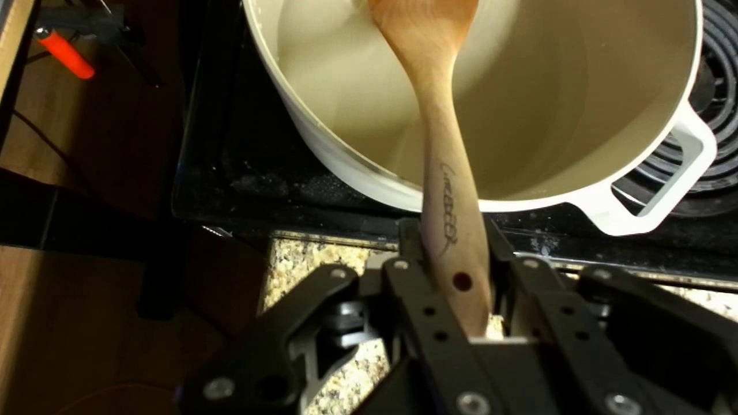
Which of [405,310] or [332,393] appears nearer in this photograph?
[405,310]

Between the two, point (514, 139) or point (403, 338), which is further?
point (514, 139)

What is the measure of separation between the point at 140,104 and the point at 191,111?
1.03 m

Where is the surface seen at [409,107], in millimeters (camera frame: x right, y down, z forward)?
(27, -72, 300)

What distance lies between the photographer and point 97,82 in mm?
1152

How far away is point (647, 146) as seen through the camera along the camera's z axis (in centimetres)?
21.4

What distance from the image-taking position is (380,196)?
25.1cm

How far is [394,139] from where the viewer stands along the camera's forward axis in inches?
11.54

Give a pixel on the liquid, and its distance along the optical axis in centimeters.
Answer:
[536, 126], 31.2 centimeters

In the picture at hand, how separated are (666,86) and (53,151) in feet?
4.33

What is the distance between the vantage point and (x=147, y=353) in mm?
1059

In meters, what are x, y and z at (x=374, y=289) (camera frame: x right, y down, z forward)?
(0.001, 0.023, 0.122)

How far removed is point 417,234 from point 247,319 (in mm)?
1045

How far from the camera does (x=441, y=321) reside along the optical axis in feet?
0.31

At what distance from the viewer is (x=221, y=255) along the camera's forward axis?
1.11 meters

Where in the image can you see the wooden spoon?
[447,132]

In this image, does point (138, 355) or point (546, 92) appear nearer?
point (546, 92)

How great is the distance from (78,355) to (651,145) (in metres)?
1.26

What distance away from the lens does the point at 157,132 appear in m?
1.15
